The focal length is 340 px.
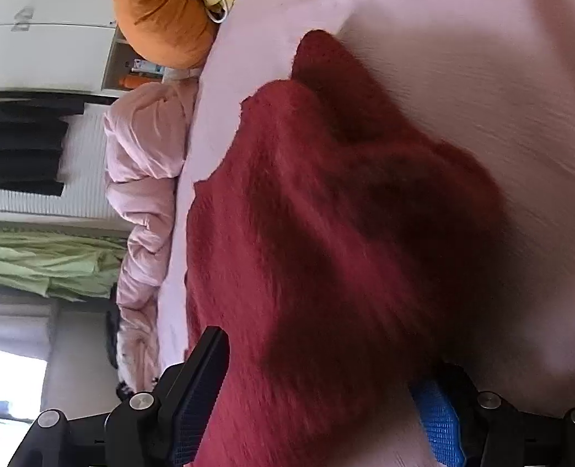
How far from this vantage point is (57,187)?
1.402 m

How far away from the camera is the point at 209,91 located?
1.949 feet

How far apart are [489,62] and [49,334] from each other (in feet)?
6.549

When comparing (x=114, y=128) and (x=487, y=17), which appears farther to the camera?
(x=114, y=128)

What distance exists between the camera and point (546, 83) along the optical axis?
6.9 cm

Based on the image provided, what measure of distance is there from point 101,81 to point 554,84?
1.709 meters

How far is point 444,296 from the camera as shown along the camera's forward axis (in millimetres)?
90

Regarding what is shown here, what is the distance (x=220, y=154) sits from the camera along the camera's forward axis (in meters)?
0.432

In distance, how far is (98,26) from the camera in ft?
3.841

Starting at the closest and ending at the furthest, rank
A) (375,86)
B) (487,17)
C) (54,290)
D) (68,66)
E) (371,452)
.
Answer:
(487,17) → (371,452) → (375,86) → (68,66) → (54,290)

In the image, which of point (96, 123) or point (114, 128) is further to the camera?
point (96, 123)

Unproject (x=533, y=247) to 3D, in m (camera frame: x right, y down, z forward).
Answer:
(0.067, 0.003, 0.075)

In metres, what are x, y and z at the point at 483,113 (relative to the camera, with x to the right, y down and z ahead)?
(0.063, -0.040, 0.091)

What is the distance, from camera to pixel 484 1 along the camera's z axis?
0.084 metres

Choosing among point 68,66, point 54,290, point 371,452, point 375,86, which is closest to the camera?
point 371,452

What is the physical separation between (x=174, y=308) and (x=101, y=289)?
3.619 ft

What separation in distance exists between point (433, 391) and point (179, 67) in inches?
33.53

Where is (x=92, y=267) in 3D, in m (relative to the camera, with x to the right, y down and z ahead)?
(-0.972, 0.159, 1.473)

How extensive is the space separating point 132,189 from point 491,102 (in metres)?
0.897

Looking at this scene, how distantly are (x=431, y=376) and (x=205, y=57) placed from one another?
795 millimetres

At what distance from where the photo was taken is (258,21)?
1.170 feet

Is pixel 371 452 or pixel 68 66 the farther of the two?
pixel 68 66

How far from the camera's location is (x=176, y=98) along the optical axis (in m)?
0.724
